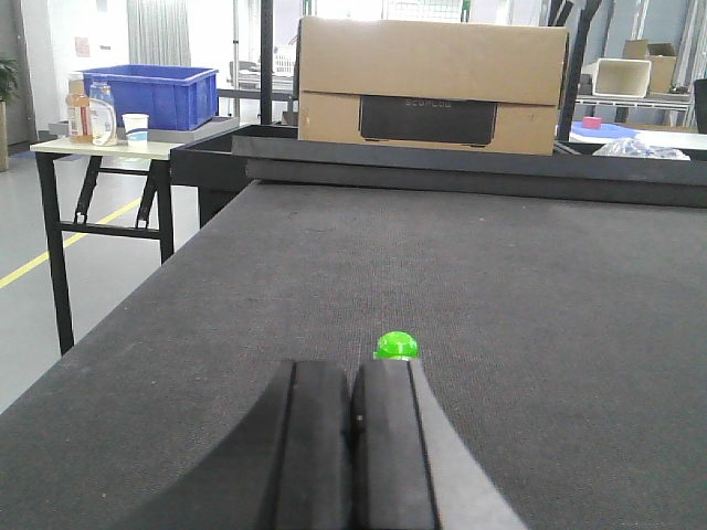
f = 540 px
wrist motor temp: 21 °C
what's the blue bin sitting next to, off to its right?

It's to the left of a big cardboard box.

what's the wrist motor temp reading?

21 °C

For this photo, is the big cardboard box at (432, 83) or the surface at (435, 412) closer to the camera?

The surface at (435, 412)

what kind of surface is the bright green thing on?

a flat dark grey surface

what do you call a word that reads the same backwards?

a palindrome

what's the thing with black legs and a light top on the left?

a small table

